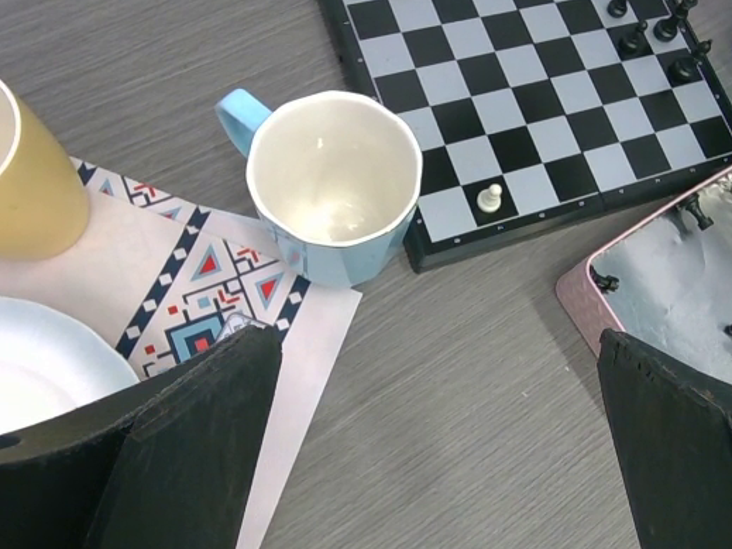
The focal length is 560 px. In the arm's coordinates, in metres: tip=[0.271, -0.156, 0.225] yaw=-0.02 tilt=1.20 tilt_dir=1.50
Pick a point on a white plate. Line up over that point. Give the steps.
White plate: pixel (58, 367)
Where the gripper would land: (391, 406)
Error right in the image ≈ -0.180 m
Error up in the image ≈ 0.014 m
Image right, in the arm's axes = (cos(yaw), sin(yaw)) = (cos(-0.02), sin(-0.02)) = (1.000, -0.020)
Image up, in the arm's axes = (-sin(yaw), cos(yaw)) = (0.020, 1.000)
Move = error right × image right + error up × image up = -0.180 × (1.000, -0.020) + 0.014 × (0.020, 1.000) = (-0.180, 0.018) m
New position = tip + move = (0.271, -0.156) + (-0.180, 0.018) = (0.091, -0.138) m
Length of the move = √((-0.180)² + 0.018²) = 0.181 m
Already lined up (within 0.02 m)? 0.181 ≥ 0.02, so no
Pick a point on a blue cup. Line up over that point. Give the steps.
Blue cup: pixel (333, 171)
Where the gripper would land: (391, 406)
Error right in the image ≈ -0.043 m
Error up in the image ≈ 0.134 m
Image right, in the arm's axes = (cos(yaw), sin(yaw)) = (cos(-0.02), sin(-0.02)) = (1.000, -0.020)
Image up, in the arm's axes = (-sin(yaw), cos(yaw)) = (0.020, 1.000)
Move = error right × image right + error up × image up = -0.043 × (1.000, -0.020) + 0.134 × (0.020, 1.000) = (-0.040, 0.135) m
New position = tip + move = (0.271, -0.156) + (-0.040, 0.135) = (0.231, -0.021) m
Length of the move = √((-0.040)² + 0.135²) = 0.141 m
Already lined up (within 0.02 m)? 0.141 ≥ 0.02, so no
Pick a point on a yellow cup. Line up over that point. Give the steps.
Yellow cup: pixel (43, 198)
Where the gripper would land: (391, 406)
Error right in the image ≈ -0.186 m
Error up in the image ≈ 0.095 m
Image right, in the arm's axes = (cos(yaw), sin(yaw)) = (cos(-0.02), sin(-0.02)) = (1.000, -0.020)
Image up, in the arm's axes = (-sin(yaw), cos(yaw)) = (0.020, 1.000)
Move = error right × image right + error up × image up = -0.186 × (1.000, -0.020) + 0.095 × (0.020, 1.000) = (-0.184, 0.099) m
New position = tip + move = (0.271, -0.156) + (-0.184, 0.099) = (0.087, -0.057) m
Length of the move = √((-0.184)² + 0.099²) = 0.209 m
Already lined up (within 0.02 m)? 0.209 ≥ 0.02, so no
